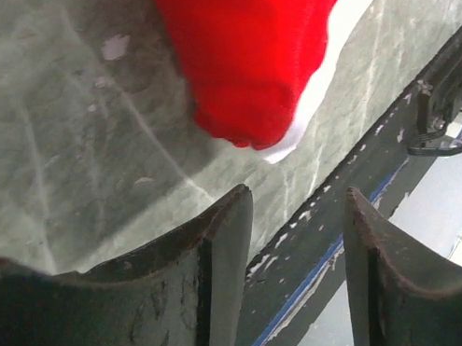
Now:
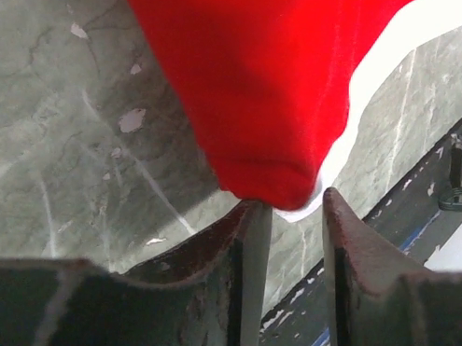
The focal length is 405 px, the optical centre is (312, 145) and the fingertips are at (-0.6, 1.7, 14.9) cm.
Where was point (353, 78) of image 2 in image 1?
[333, 10]
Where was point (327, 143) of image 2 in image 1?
[306, 74]
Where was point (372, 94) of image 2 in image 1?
[349, 34]
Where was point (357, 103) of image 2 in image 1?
[335, 39]
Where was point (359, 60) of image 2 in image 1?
out of view
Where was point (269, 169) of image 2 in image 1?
[252, 99]
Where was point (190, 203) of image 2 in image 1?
[177, 141]
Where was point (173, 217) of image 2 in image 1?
[160, 155]
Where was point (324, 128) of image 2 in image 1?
[304, 59]
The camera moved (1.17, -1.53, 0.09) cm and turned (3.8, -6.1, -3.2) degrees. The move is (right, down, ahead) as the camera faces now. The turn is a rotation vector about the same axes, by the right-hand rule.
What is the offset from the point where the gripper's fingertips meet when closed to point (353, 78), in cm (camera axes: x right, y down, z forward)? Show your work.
Same point in image 1: (333, 10)
Lens distortion: small
Corrected for the turn = (333, 10) rotated by (-3.8, 6.1, 3.2) degrees = (383, 40)
Parallax in y = 40 − 78 = -38 px
Pixels from centre = 40 − 145 = -105 px
Depth = (focal length × move down − pixels from centre × move ahead) / parallax = (405 × (-1.53) − (-105) × 0.09) / (-38) = (-619.65 − (-9.45)) / (-38) = -610.2 / (-38) = 16.1 cm
Right of the camera = (x − centre x) × depth / focal length = (353 − 312) × 16.1 / 405 = 1.6 cm
Down from the camera = (y − centre y) × depth / focal length = (78 − 145) × 16.1 / 405 = -2.7 cm
From the fingertips = (right, down, depth) − fingertips = (1.6, -2.7, 16.1) − (-0.6, 1.7, 14.9) = (2.2, -4.4, 1.2) cm
If I closed now, would that point be between the fingertips? no
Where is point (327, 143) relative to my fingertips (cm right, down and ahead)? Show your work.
Same point in image 1: (306, 74)
Lens distortion: small
Corrected for the turn = (306, 74) rotated by (-3.8, 6.1, 3.2) degrees = (352, 102)
Parallax in y = 102 − 143 = -41 px
Pixels from centre = 102 − 145 = -43 px
Depth = (focal length × move down − pixels from centre × move ahead) / parallax = (405 × (-1.53) − (-43) × 0.09) / (-41) = (-619.65 − (-3.87)) / (-41) = -615.78 / (-41) = 15.0 cm
Right of the camera = (x − centre x) × depth / focal length = (327 − 312) × 15.0 / 405 = 0.6 cm
Down from the camera = (y − centre y) × depth / focal length = (143 − 145) × 15.0 / 405 = -0.1 cm
From the fingertips = (right, down, depth) − fingertips = (0.6, -0.1, 15.0) − (-0.6, 1.7, 14.9) = (1.2, -1.8, 0.1) cm
If I closed now, would that point be between the fingertips? maybe
